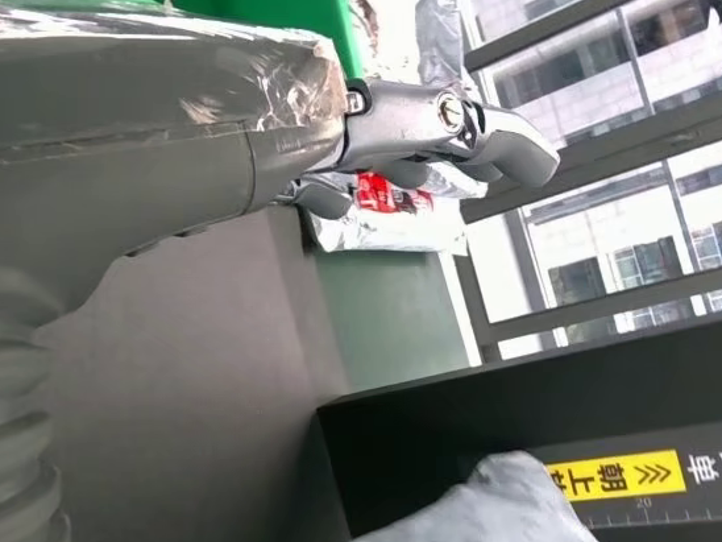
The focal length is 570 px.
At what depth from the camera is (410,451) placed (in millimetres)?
359

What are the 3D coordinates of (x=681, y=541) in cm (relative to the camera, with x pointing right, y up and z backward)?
(16.7, -14.1, -27.6)

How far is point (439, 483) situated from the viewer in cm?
34.8

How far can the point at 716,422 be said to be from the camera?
0.268 metres

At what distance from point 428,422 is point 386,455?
40 millimetres

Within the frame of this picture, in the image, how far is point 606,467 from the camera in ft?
0.970

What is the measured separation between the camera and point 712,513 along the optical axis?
269 mm

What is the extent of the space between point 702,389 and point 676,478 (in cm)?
4.9

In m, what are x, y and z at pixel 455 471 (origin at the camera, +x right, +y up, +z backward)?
(0.058, -0.124, -0.343)

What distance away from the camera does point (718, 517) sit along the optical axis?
26.7 centimetres

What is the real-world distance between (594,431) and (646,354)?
52mm

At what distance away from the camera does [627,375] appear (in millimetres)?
290

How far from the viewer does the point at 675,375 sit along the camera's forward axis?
27.8cm

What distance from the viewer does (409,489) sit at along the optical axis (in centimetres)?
36.0

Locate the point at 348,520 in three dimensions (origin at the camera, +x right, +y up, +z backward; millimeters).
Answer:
(-8, -172, -388)
